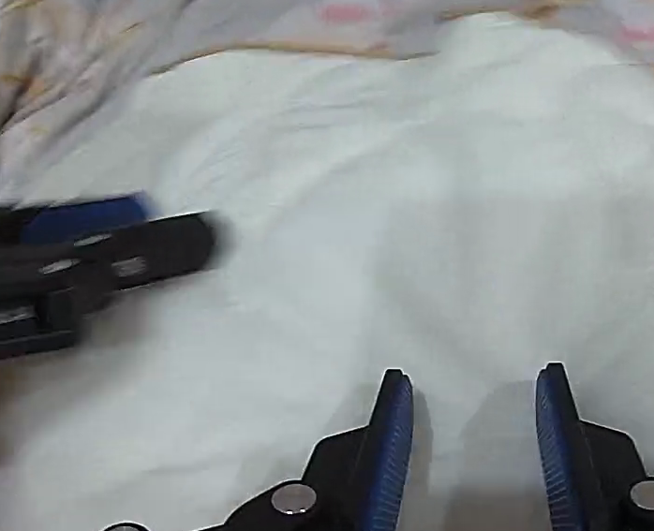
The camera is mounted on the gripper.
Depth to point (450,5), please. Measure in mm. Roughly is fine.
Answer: Its depth is about 434 mm.
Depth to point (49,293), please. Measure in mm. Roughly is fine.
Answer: Its depth is about 137 mm.
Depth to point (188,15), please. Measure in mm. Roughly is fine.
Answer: Its depth is about 638 mm.
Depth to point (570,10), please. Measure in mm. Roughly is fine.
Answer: Its depth is about 353 mm.
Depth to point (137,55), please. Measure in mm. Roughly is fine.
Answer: Its depth is about 616 mm.
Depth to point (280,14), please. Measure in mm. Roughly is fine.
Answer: Its depth is about 537 mm.
